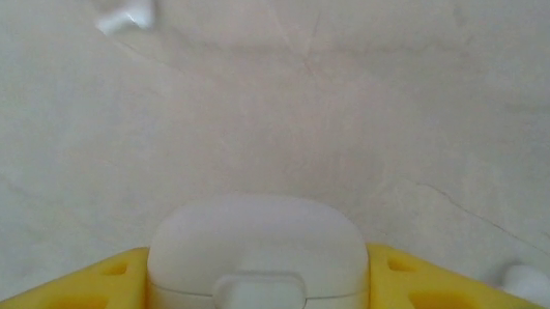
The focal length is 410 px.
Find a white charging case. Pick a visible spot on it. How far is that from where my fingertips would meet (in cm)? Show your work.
Where the fingertips would meet: pixel (256, 271), depth ≈ 9.3 cm
White charging case: pixel (258, 277), depth ≈ 7.0 cm
Forward = object depth − fingertip depth = 7.0 − 9.3 = -2.3 cm
Right of the fingertips ≈ 0.0 cm
Down from the fingertips ≈ -0.7 cm
Distance = √(forward² + right² + down²) = √((-2.3)² + 0.0² + (-0.7)²) = 2.4 cm
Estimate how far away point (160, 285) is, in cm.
7.4
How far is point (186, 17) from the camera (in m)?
0.204
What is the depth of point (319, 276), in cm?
7.1
